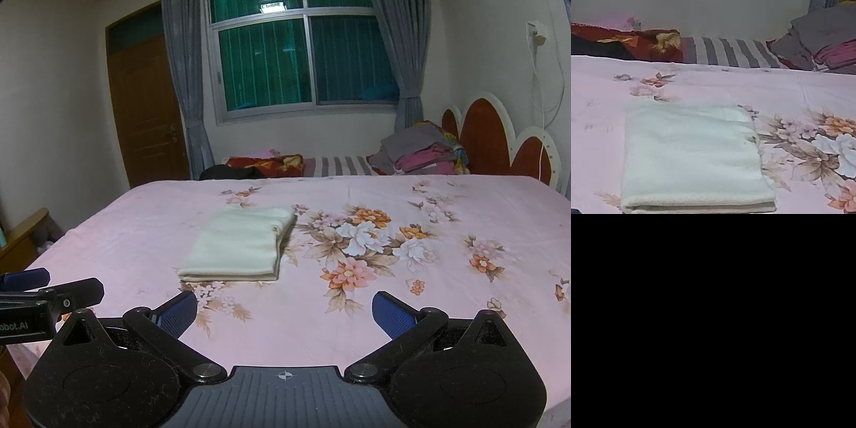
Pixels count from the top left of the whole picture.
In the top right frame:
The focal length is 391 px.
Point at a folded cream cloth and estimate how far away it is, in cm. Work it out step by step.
Position in the image: (695, 166)
Edge pixels: (623, 160), (760, 155)
Size in pixels = sqrt((760 - 623)**2 + (160 - 155)**2) = 137 px
Real size ~ 17.8 cm
Depth = focal length * real size / size in pixels = 391 * 17.8 / 137 = 50.8 cm
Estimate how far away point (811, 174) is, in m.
0.55
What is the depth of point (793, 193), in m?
0.50
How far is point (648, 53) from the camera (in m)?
1.63
